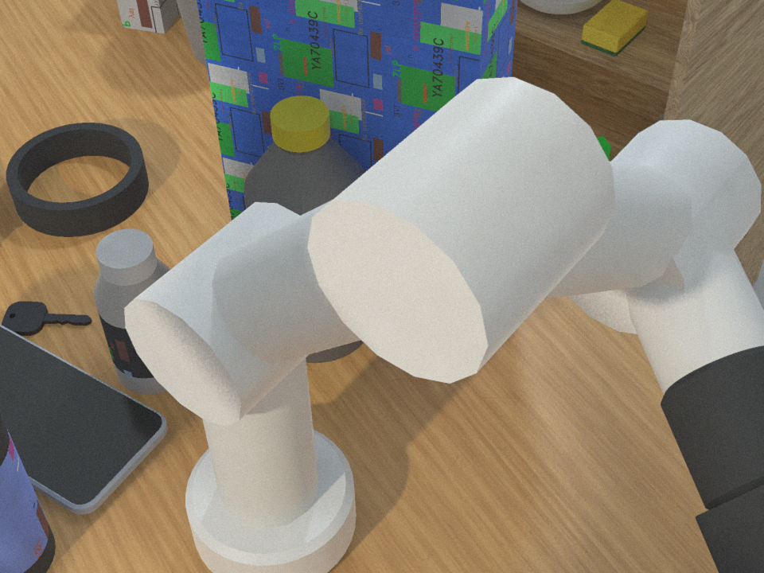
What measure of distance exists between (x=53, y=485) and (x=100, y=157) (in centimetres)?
28.2

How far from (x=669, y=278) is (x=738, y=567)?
11.2 centimetres

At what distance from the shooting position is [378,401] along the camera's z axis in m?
0.637

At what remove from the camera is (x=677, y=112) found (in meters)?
1.168

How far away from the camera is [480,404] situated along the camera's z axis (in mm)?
634

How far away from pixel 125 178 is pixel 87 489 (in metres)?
0.234

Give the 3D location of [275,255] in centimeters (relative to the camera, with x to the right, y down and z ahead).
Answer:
(-3.7, -1.1, 38.8)

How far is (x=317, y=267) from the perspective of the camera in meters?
0.336

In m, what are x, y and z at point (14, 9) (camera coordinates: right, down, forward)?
(-0.306, -0.231, 0.927)

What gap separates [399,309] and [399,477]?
296mm

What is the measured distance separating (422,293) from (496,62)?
304 mm

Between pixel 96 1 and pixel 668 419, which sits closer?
pixel 668 419

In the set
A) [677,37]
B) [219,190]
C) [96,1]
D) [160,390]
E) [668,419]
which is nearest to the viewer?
[668,419]

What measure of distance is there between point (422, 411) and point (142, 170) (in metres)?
0.265

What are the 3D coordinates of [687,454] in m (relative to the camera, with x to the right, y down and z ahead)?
(0.119, 0.065, 0.434)

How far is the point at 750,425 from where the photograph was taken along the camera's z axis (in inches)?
16.28

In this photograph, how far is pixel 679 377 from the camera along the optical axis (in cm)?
43.7

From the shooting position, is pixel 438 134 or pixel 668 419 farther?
pixel 668 419

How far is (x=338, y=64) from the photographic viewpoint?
587 millimetres

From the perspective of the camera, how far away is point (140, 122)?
0.818 m

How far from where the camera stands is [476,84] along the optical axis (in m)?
0.343

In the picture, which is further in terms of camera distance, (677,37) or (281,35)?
(677,37)

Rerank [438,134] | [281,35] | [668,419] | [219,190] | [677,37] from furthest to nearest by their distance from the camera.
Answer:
[677,37], [219,190], [281,35], [668,419], [438,134]
